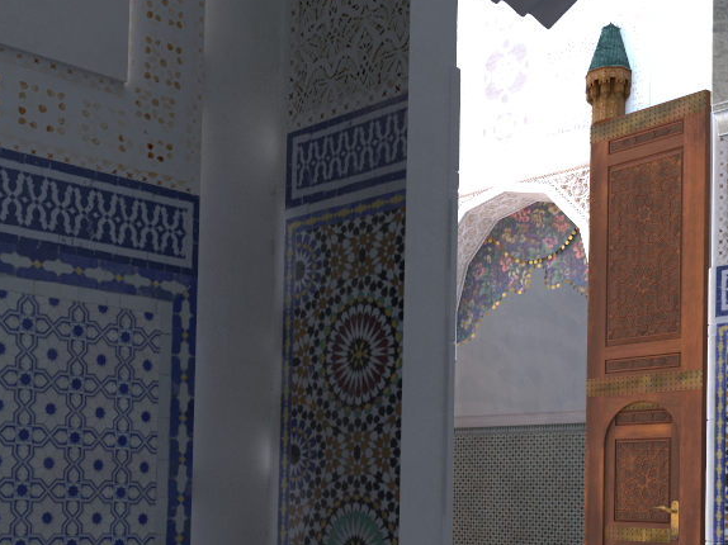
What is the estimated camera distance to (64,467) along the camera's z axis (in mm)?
1150

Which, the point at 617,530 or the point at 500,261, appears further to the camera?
the point at 500,261

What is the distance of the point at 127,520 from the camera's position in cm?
120

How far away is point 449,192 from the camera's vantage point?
3.97 ft

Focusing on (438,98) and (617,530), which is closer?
(438,98)

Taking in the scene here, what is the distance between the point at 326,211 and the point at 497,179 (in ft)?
14.1

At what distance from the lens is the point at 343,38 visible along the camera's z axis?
1397 millimetres

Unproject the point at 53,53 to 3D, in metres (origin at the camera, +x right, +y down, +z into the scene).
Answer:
(-0.33, -0.23, 1.21)

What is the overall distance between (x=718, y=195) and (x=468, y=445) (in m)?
6.35

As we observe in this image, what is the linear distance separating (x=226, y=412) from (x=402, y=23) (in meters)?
0.49

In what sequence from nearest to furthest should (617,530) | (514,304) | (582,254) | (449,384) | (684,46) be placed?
1. (449,384)
2. (617,530)
3. (684,46)
4. (582,254)
5. (514,304)

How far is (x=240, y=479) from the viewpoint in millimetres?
1332

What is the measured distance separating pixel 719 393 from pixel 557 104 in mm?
3463

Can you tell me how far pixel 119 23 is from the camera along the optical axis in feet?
4.20

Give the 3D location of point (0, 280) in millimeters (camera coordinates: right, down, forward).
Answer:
(-373, 7, 1132)

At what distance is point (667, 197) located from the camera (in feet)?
15.8

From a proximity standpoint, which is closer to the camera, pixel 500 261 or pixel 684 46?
pixel 684 46

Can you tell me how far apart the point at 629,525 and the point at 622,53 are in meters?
2.06

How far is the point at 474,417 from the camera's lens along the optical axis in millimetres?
8404

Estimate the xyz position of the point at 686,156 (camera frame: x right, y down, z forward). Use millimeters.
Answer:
(1307, -454, 4781)

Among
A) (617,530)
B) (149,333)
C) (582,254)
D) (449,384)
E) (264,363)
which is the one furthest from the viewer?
(582,254)

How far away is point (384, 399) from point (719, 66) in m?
1.28

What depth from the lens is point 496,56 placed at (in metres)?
5.76
